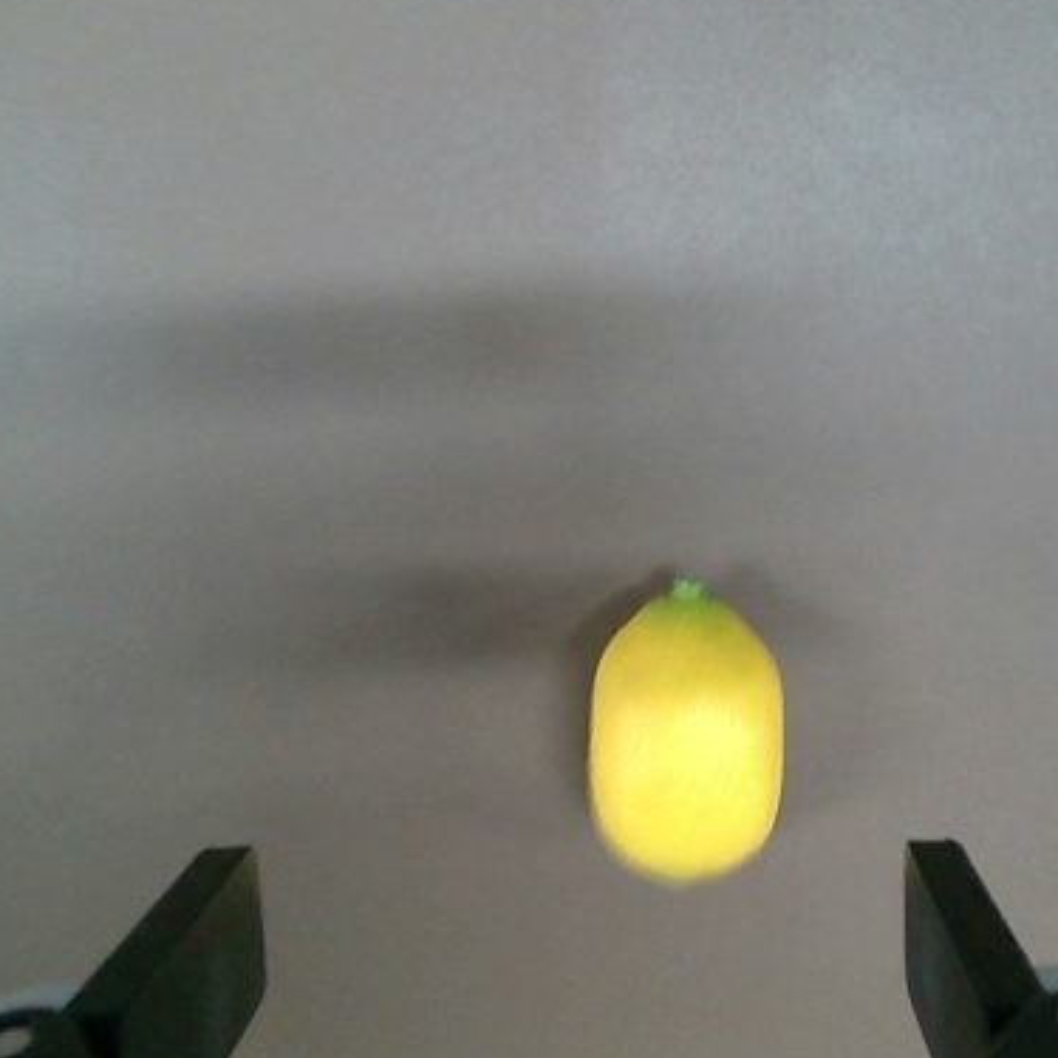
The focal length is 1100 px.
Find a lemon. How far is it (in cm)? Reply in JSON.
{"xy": [683, 736], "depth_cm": 31.1}
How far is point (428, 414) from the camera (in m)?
0.354
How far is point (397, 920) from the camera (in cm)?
38.1
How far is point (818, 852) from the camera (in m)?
0.374
